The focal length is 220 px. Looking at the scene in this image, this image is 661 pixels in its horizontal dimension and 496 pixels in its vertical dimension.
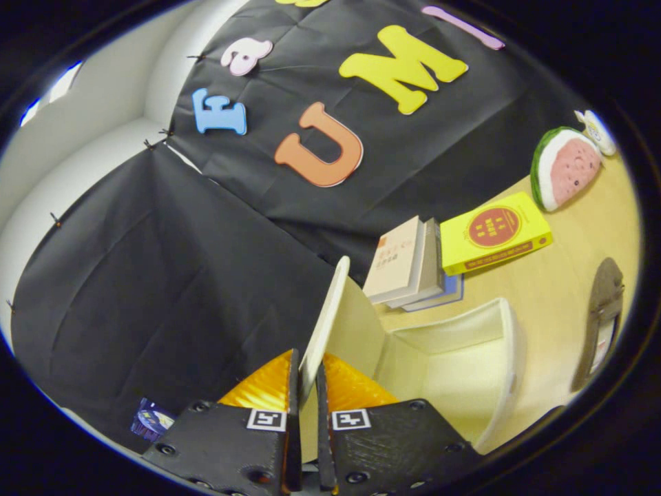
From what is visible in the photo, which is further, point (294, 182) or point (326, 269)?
point (326, 269)

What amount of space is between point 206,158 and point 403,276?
1189mm

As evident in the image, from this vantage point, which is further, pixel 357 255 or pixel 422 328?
pixel 357 255

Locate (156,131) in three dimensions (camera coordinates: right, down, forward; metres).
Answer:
(-1.231, -0.990, 0.991)

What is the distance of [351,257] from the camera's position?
1.057 metres

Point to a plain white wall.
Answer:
(94, 103)

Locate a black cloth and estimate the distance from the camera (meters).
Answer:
[170, 275], 0.757 meters

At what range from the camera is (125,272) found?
632 mm

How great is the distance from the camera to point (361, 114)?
0.630 meters

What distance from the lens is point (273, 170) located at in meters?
0.936

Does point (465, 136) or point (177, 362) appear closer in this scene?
point (465, 136)

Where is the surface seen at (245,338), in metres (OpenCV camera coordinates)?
(-0.347, 0.432, 0.800)

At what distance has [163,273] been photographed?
74.4cm

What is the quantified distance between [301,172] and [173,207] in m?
0.671

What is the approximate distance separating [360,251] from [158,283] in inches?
36.31

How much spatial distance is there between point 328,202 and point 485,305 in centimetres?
78.6

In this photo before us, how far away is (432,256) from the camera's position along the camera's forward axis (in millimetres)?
519

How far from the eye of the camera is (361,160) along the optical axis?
2.484 ft

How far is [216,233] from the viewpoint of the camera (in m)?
0.932
